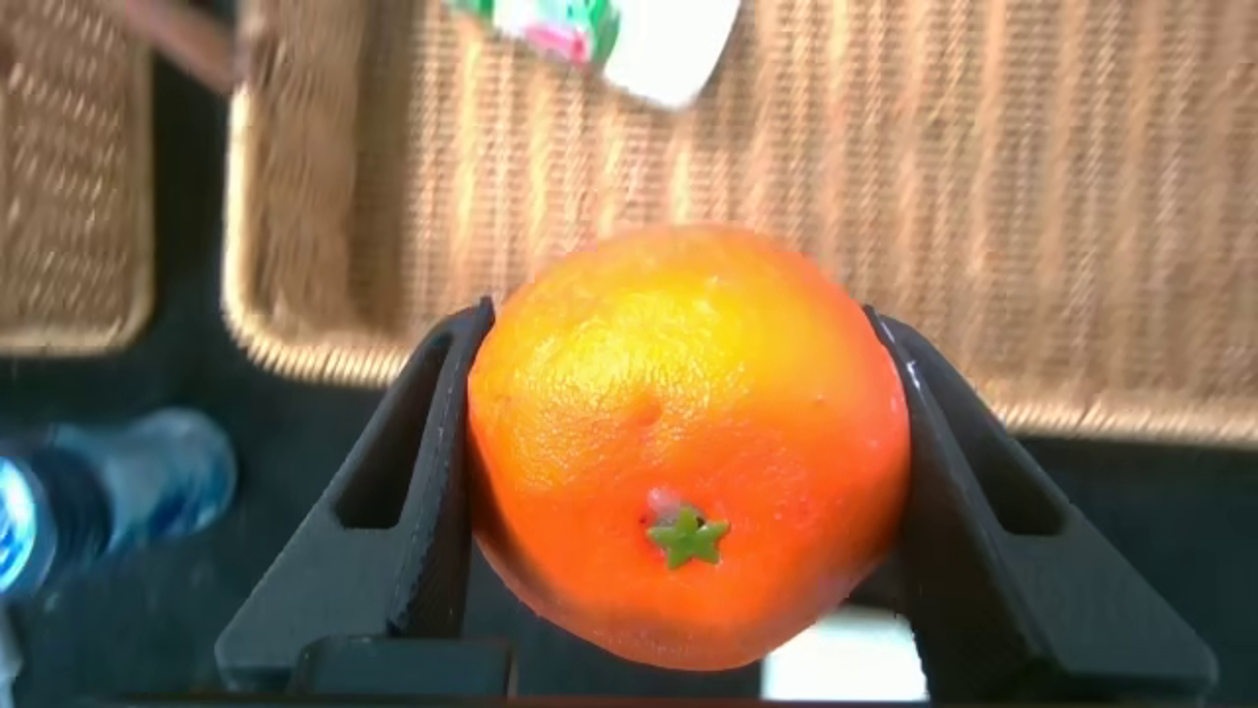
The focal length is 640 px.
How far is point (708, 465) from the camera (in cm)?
8.4
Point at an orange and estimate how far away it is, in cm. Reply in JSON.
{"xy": [688, 415], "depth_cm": 8.3}
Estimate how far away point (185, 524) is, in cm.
24.9
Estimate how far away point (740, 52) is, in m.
0.249
